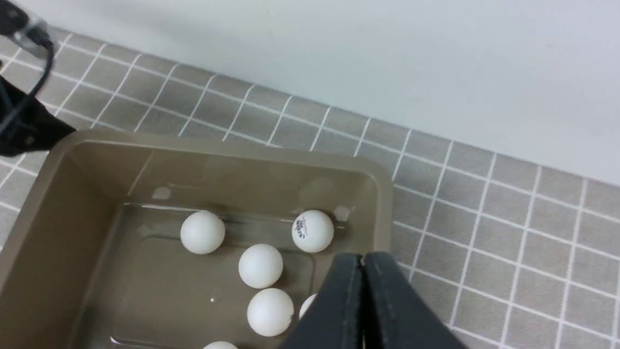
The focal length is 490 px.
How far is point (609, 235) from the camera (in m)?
0.50
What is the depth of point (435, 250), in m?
0.50
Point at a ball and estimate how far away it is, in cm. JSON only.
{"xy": [202, 233], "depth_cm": 47.3}
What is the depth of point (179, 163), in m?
0.46
